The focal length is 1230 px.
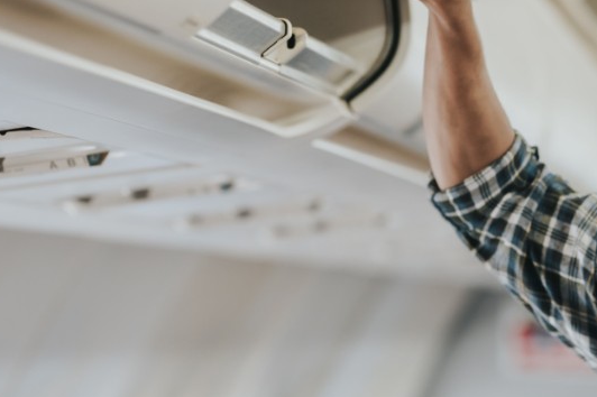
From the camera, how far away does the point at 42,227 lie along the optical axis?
362 centimetres

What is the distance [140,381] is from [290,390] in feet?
9.18

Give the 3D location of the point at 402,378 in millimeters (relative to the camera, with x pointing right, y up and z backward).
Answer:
(1009, -1746, -11860)

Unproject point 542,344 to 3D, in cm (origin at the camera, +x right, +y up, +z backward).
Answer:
(248, -149, -1234)

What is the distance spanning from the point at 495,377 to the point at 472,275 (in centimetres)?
437

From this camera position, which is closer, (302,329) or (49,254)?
(49,254)

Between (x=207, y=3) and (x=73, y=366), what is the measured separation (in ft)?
13.7

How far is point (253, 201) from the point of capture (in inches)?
130

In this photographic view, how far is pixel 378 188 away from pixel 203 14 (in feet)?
5.66

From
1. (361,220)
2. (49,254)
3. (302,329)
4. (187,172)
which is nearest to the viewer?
(187,172)

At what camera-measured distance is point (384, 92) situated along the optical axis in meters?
2.37

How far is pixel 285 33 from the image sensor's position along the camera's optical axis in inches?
74.5

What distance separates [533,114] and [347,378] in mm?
7160

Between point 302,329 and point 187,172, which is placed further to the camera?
point 302,329

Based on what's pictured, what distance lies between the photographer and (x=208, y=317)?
692 cm

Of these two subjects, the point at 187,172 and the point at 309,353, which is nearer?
the point at 187,172

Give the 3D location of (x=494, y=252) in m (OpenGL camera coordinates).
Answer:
(0.38, -0.11, -2.38)

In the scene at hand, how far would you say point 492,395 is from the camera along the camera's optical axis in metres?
12.6

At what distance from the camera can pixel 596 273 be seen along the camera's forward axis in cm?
226

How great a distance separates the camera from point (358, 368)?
10585 mm

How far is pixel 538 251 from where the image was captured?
231cm

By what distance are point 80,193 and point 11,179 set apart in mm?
393

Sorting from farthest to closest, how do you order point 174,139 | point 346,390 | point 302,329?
point 346,390, point 302,329, point 174,139
